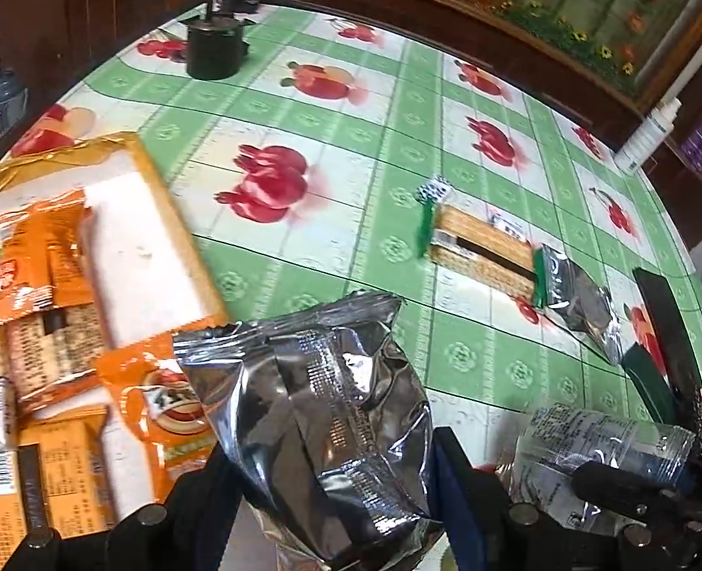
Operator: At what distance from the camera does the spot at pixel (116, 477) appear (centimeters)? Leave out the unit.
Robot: 15.6
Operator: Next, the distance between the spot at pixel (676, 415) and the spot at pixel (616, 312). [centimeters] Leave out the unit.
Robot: 12.5
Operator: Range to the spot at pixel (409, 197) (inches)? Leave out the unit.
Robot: 12.9
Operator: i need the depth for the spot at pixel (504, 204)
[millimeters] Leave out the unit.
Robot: 367
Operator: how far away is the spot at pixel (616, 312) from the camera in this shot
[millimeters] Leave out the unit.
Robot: 339
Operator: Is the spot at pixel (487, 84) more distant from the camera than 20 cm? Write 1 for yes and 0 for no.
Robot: 1
